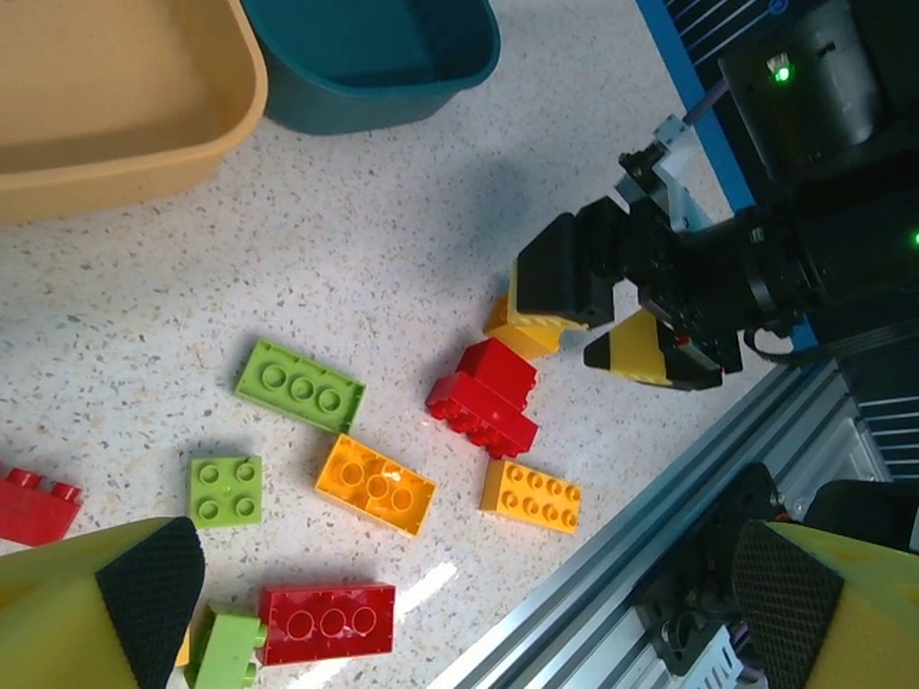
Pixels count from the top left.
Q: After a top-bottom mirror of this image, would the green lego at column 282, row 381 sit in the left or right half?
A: left
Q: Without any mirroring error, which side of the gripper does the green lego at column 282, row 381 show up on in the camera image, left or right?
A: left
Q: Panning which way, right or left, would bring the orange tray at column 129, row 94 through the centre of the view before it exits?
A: left
